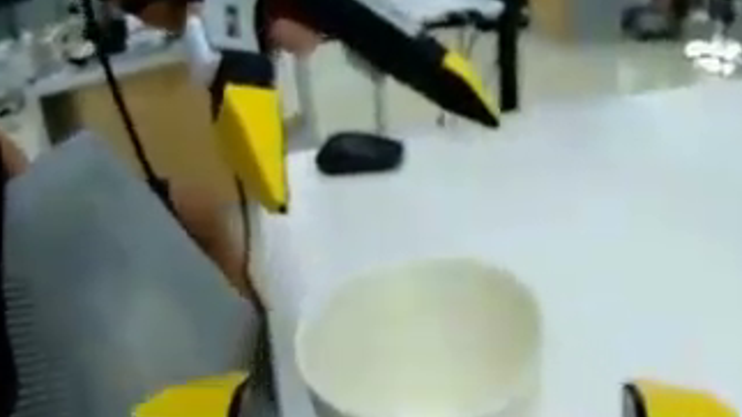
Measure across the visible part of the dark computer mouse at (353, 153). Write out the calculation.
Physical size ~ 9.3 cm
Edge pixels: (316, 153), (402, 153)
Size in pixels = 402 - 316 = 86 px
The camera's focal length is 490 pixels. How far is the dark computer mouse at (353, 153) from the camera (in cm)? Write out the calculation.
Depth = focal length * physical size / size in pixels = 490 * 9.3 / 86 = 53.0 cm
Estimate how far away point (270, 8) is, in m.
0.25
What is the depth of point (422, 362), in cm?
15.7
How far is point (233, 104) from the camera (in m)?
0.20
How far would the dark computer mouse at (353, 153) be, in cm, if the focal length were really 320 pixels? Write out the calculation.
Depth = focal length * physical size / size in pixels = 320 * 9.3 / 86 = 34.6 cm
